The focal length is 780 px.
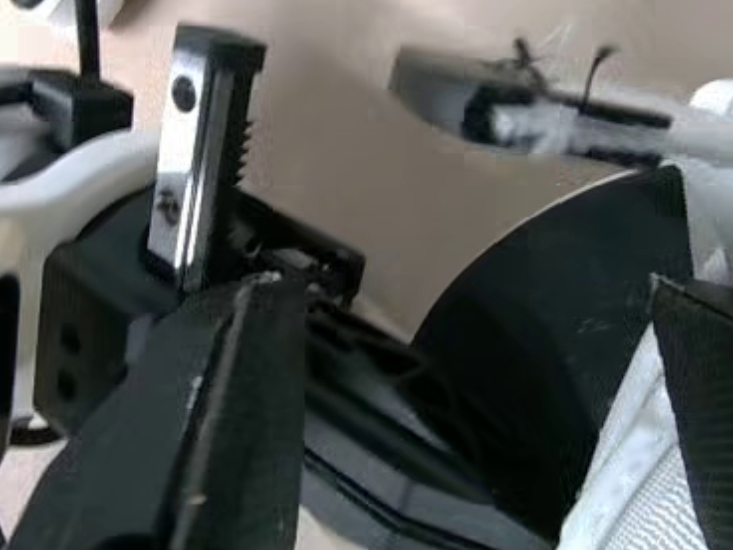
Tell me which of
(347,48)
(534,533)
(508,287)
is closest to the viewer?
(534,533)

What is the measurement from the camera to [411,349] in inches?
5.09

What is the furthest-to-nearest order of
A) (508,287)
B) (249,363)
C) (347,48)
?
1. (347,48)
2. (508,287)
3. (249,363)

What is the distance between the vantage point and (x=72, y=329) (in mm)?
142

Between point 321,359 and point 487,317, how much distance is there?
3.5 cm

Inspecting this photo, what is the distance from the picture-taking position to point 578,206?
134 millimetres

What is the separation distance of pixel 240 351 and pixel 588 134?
43 mm

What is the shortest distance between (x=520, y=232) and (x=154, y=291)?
0.07 metres

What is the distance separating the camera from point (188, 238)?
140mm

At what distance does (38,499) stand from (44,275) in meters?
0.08

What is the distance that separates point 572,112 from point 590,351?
0.06 m

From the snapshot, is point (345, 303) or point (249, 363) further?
point (345, 303)

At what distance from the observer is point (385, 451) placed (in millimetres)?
118

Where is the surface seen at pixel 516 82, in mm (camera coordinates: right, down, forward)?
(16, -20, 81)

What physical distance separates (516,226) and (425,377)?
0.04m

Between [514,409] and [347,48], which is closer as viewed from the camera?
[514,409]

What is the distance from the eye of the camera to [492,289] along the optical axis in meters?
0.15

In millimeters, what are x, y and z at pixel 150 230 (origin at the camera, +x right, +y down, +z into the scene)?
(-39, -8, 144)

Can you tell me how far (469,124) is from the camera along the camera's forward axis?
8.3 centimetres

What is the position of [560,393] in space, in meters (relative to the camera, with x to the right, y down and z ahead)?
(0.033, 0.020, 0.131)

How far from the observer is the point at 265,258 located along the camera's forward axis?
16.8 cm

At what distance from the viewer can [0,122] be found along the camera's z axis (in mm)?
171

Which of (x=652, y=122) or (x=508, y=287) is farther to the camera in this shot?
(x=508, y=287)
